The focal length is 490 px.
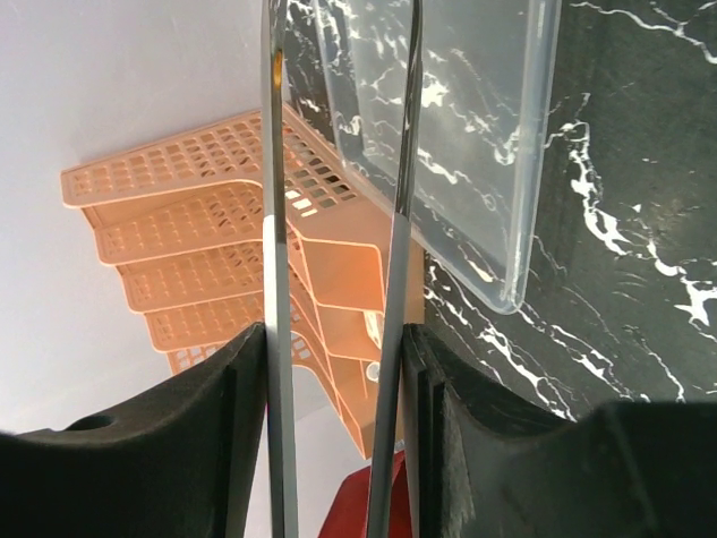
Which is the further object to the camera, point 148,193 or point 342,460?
point 342,460

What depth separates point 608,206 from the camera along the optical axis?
0.730ft

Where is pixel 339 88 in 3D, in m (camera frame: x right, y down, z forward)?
(-0.017, -0.164, 0.448)

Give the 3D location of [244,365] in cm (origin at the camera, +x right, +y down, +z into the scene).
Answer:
(-2.6, 2.2, 11.1)

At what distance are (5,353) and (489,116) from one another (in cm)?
71.8

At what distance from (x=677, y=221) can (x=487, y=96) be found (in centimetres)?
12.0

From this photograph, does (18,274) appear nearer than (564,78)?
No

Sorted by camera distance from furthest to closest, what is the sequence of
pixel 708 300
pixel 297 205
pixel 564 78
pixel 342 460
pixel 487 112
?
pixel 342 460 → pixel 297 205 → pixel 487 112 → pixel 564 78 → pixel 708 300

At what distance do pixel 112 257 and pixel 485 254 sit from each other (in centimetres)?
42.6

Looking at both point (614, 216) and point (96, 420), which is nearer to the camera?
point (96, 420)

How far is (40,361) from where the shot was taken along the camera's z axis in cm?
70.6

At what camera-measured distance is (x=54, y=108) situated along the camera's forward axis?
51.3 centimetres

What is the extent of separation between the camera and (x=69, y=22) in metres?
0.472

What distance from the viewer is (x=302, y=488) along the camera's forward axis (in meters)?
1.026

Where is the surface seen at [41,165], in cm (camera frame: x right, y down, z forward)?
(-35.0, -11.4, 54.3)

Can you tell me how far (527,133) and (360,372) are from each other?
1.271 feet

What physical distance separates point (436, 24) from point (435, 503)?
26.7 centimetres

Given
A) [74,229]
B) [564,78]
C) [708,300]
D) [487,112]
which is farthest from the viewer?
[74,229]

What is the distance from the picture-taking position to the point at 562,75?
0.714ft

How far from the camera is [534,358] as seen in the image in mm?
331

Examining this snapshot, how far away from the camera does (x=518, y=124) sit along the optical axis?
0.255 m

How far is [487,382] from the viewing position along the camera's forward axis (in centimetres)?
9.4

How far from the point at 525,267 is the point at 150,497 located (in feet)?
0.871
